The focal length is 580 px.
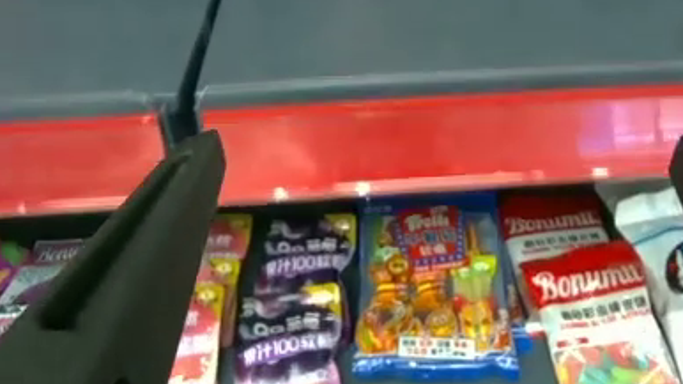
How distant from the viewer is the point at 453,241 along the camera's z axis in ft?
2.07

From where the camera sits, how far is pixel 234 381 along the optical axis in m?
0.59

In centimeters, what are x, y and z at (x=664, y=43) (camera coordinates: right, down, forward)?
(14.3, -6.6, 24.1)

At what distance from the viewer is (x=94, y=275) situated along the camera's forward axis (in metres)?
0.09

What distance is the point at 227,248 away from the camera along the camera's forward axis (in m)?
0.68

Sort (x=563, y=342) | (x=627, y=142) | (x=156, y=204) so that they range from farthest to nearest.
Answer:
(x=563, y=342)
(x=627, y=142)
(x=156, y=204)

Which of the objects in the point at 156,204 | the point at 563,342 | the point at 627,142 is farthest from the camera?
the point at 563,342

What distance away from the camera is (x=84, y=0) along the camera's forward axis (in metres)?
0.31

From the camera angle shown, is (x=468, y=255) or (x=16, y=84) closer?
(x=16, y=84)

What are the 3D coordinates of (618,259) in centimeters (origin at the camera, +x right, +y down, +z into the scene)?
(29.1, 7.2, 58.2)

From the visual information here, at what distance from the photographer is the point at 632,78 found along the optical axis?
0.755 feet

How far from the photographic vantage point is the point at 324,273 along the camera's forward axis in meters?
0.64

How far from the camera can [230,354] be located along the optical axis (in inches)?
23.89

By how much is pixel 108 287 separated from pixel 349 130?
0.16 meters

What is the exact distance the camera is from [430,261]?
0.62 m

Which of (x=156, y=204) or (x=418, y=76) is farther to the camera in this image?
(x=418, y=76)

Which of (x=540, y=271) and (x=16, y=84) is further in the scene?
(x=540, y=271)

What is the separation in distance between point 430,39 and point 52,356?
0.711 feet

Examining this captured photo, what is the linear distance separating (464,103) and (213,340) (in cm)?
44.6

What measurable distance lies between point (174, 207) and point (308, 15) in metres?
0.20

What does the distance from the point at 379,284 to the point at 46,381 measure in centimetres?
54.7

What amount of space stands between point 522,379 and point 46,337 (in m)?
0.55

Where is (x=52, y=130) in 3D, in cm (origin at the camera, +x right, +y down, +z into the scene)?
(-11.9, -2.6, 25.5)
